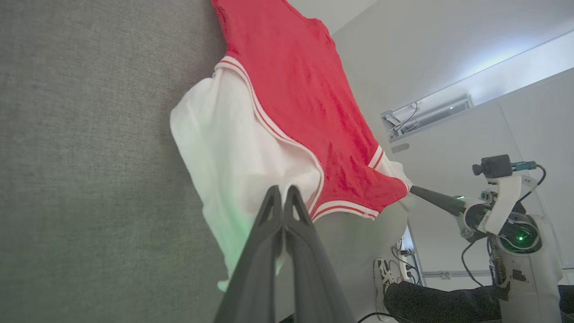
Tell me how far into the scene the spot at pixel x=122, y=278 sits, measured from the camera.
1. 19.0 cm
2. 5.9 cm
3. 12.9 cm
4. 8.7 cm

3

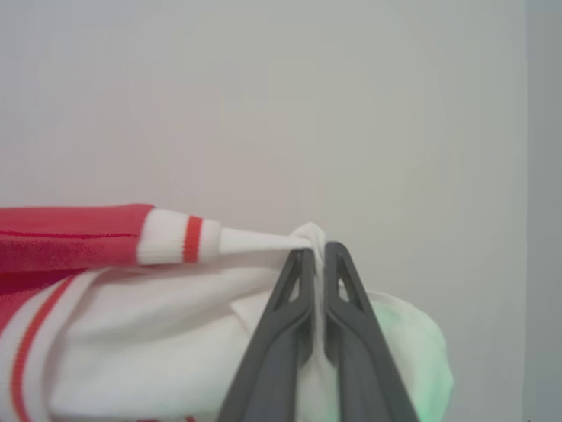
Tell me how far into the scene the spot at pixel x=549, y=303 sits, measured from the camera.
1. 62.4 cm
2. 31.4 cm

2

